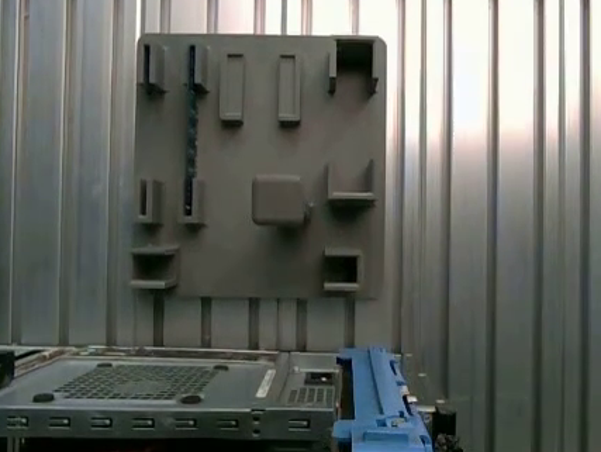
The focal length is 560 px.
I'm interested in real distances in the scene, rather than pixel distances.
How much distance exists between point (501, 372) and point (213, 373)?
9.40 inches

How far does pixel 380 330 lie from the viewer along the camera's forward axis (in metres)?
0.46

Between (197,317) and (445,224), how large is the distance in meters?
0.22

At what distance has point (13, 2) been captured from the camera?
1.589ft

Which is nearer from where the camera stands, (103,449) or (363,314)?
(103,449)

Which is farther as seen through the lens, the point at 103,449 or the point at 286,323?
the point at 286,323

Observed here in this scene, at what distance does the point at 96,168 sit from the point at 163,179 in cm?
6.0

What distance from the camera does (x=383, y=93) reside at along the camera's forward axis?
457 millimetres

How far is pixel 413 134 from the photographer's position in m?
0.46

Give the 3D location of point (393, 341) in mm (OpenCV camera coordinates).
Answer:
(77, 96, 455)

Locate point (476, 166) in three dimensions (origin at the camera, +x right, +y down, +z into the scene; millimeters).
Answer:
(147, -49, 456)

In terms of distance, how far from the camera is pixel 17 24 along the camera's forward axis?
484 mm

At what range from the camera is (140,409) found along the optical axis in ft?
0.97

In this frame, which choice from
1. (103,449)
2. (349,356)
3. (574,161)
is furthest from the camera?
(574,161)

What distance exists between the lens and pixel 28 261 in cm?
47.7

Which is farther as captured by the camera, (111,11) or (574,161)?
(111,11)

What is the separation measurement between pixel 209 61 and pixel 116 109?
88mm

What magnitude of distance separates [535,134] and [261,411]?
0.32 m

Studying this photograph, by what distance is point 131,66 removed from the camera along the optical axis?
0.48m

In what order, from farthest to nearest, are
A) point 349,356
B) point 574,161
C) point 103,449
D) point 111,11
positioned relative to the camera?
point 111,11 → point 574,161 → point 103,449 → point 349,356

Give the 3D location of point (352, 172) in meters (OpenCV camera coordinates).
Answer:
(0.043, -0.044, 0.455)

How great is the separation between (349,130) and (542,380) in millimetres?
263

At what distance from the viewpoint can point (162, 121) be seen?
1.530ft
